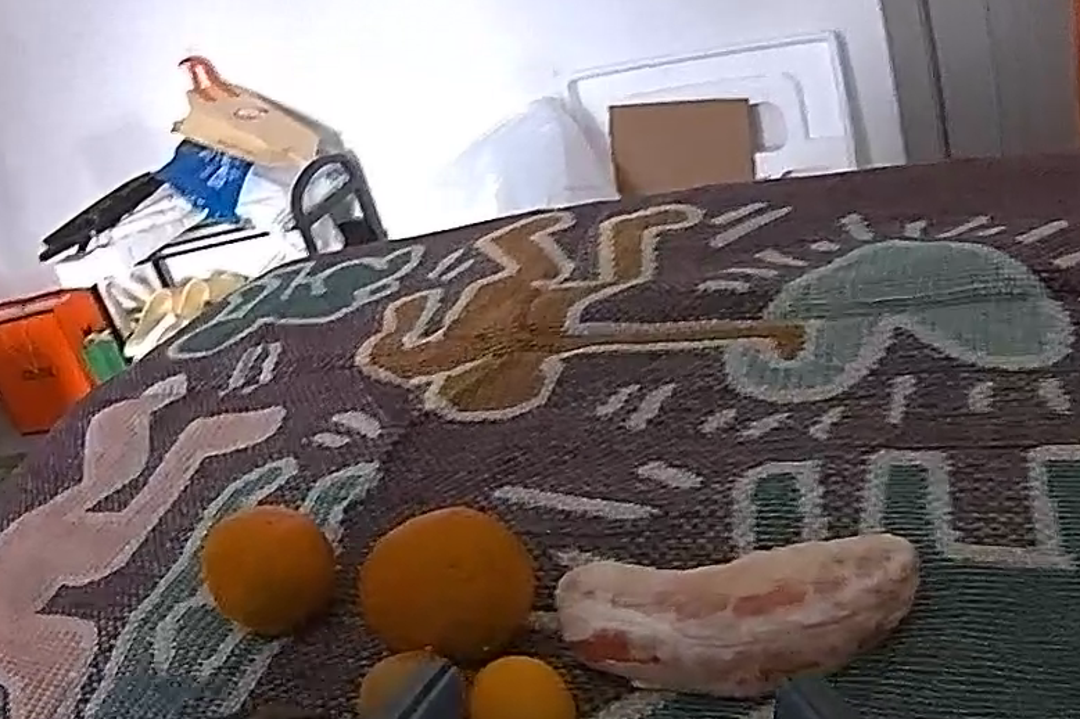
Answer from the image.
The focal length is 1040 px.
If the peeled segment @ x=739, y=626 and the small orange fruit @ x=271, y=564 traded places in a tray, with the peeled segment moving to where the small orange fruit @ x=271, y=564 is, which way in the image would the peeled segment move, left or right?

left

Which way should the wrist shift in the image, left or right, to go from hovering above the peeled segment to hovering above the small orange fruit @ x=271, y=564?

left

